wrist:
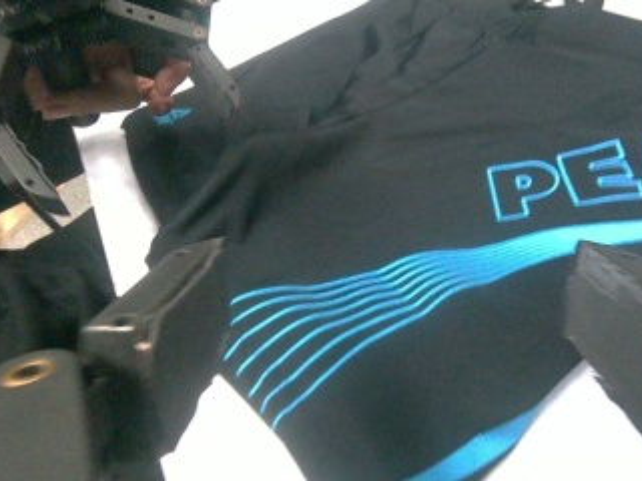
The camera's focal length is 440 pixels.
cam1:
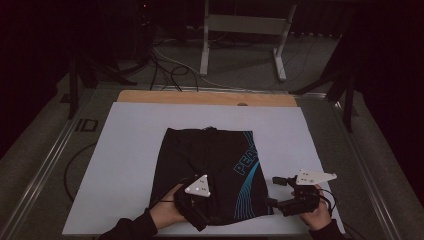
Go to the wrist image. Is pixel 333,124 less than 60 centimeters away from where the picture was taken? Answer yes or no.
yes
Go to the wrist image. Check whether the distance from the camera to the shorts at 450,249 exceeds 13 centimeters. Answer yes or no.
yes
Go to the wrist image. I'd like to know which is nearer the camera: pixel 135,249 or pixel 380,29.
pixel 135,249
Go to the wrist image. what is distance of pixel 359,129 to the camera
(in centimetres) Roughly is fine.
28 centimeters
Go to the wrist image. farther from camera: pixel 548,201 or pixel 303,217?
pixel 303,217
